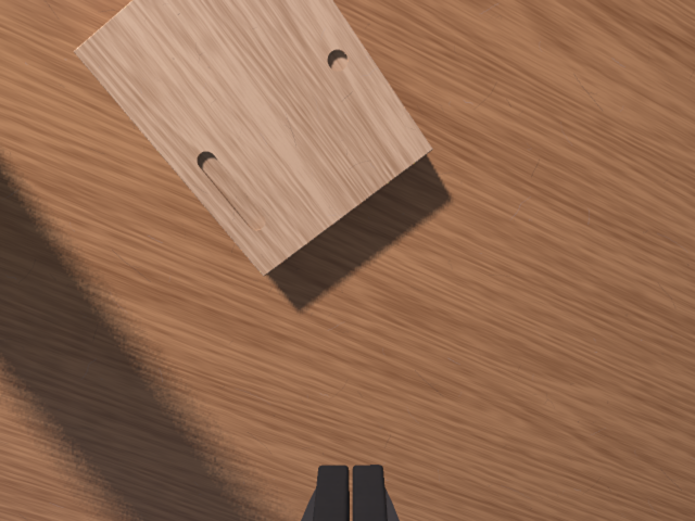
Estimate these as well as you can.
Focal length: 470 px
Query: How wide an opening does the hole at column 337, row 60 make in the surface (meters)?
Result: 0.010 meters.
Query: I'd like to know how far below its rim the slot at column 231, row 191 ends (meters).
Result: 0.003 meters.
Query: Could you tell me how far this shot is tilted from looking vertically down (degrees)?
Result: 15 degrees.
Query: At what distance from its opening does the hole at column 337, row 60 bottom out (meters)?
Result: 0.003 meters.
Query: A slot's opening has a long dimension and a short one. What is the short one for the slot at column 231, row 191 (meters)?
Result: 0.010 meters.
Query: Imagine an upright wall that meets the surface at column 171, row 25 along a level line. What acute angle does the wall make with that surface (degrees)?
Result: 90 degrees.
